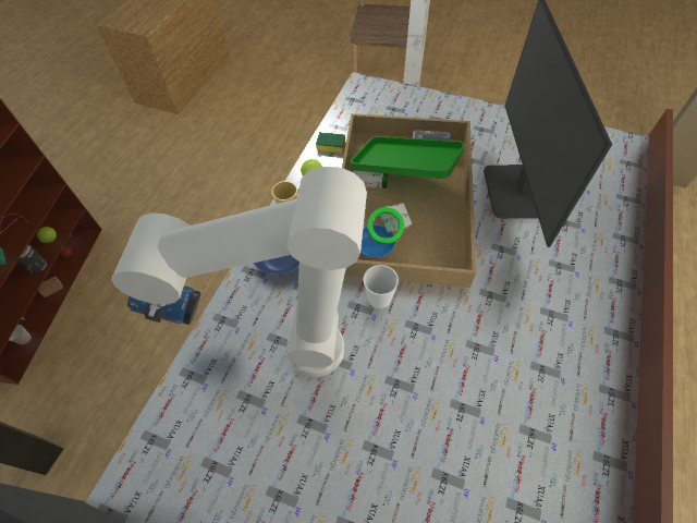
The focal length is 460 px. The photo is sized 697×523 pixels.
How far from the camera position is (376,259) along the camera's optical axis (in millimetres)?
1307

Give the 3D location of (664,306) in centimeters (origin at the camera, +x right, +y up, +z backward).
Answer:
(75.9, -10.8, -109.3)

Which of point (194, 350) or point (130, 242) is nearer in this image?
point (130, 242)

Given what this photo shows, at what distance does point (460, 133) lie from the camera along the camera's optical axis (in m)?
1.553

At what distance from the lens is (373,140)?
1502mm

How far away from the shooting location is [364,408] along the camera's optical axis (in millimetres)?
1081

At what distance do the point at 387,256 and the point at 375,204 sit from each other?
199 mm

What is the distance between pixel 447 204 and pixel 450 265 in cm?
22.6

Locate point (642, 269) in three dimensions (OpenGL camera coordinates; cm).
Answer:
(82.2, -2.3, -127.5)

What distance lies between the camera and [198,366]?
45.10 inches

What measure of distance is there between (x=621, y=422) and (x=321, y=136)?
1.186m

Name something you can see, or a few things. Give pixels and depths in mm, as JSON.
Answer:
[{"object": "box", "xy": [393, 221], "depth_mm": 1305}, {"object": "cup", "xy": [380, 284], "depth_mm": 1241}, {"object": "tray", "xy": [408, 157], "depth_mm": 1400}]

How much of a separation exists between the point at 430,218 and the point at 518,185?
303mm

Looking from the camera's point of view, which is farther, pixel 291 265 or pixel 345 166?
pixel 345 166

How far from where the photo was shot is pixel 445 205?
141.3cm

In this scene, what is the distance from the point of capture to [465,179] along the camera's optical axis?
144.7 centimetres

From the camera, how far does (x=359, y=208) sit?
2.245 feet
